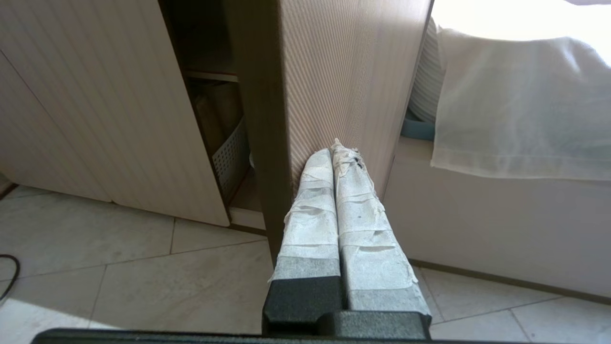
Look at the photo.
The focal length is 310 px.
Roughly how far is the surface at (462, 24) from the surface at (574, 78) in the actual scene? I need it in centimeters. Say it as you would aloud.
Twenty centimetres.
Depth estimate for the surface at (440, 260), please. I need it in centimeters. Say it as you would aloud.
Eighty-four centimetres.
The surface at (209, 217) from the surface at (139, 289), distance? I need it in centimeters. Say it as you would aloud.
Twenty-eight centimetres.
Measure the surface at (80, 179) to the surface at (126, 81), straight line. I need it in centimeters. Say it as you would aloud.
Fifty-three centimetres.
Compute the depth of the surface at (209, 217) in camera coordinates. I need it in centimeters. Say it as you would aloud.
Ninety-three centimetres.
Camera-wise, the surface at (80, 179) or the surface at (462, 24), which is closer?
The surface at (462, 24).
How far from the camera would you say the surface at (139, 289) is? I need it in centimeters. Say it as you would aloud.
Eighty-six centimetres.
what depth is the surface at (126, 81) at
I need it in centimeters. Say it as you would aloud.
Sixty-one centimetres.
